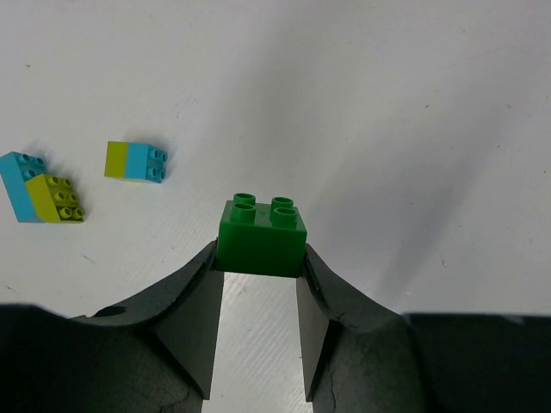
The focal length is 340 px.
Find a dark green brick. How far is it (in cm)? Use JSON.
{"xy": [261, 236], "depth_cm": 12.1}
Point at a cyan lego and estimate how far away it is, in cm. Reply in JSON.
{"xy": [20, 168], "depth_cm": 30.2}
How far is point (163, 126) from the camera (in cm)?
32.0
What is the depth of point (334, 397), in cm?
7.0
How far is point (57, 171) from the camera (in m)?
0.330
